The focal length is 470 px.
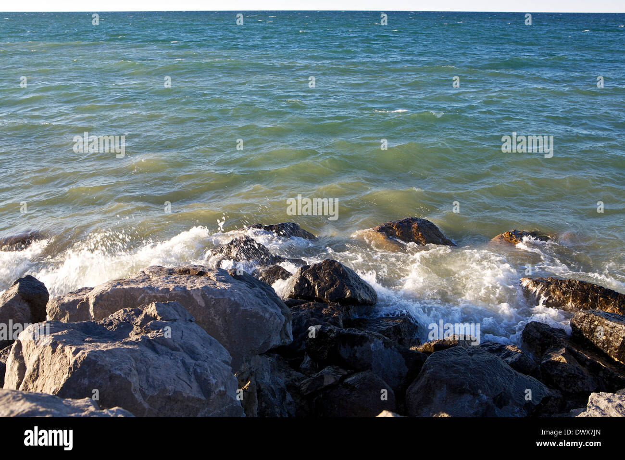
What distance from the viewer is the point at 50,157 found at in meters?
15.6

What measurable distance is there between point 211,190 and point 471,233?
7.07 m

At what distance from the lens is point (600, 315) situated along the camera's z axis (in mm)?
6965

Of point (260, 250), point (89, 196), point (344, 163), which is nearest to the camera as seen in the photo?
point (260, 250)

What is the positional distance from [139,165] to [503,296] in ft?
36.9

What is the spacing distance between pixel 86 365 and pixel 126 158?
43.4 feet

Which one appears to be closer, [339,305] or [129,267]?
[339,305]

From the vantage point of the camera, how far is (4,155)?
15727 mm

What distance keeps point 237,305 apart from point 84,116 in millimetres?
18387

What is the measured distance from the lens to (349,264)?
968 cm

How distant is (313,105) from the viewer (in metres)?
21.4

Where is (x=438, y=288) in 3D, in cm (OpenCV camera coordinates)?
(239, 111, 898)

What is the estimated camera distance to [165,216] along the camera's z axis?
38.4 ft

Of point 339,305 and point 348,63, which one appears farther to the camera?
point 348,63

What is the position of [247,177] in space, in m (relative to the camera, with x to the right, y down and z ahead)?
(-1.95, -1.59, 14.32)

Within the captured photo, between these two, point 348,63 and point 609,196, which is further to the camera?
point 348,63

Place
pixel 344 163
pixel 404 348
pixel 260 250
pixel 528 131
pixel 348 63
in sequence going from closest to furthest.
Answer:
pixel 404 348 → pixel 260 250 → pixel 344 163 → pixel 528 131 → pixel 348 63

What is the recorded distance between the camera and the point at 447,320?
26.6 ft

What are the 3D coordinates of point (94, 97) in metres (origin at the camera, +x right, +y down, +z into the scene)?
(-10.64, -6.44, 23.12)

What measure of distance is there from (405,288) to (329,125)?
11.3 m

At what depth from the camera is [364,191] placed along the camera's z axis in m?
13.5

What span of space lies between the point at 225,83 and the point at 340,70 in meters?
7.68

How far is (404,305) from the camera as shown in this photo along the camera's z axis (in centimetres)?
827
